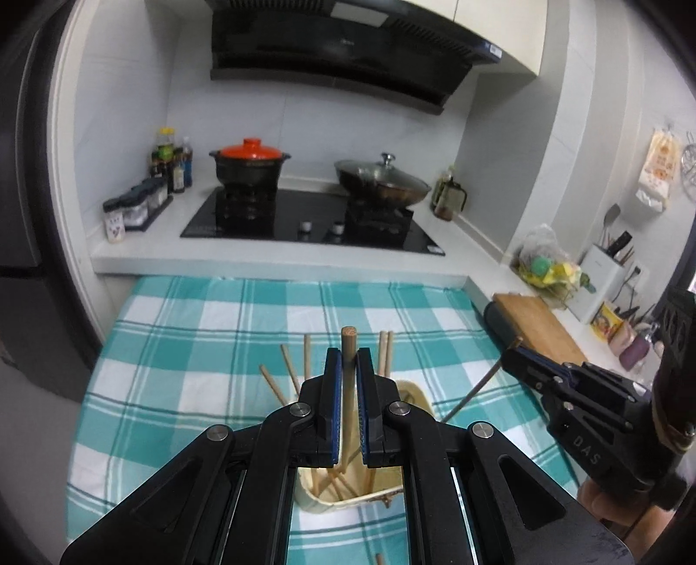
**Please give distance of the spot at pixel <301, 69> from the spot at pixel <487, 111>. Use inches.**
Roughly 29.4 inches

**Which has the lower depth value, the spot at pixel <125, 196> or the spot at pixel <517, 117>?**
The spot at pixel <125, 196>

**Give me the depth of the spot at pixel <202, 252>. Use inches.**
Roughly 21.5 inches

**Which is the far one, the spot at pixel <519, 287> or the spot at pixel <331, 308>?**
The spot at pixel <519, 287>

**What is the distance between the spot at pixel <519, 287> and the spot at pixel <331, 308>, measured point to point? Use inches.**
Roughly 23.9 inches

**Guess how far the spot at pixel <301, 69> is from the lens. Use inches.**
Roughly 26.7 inches

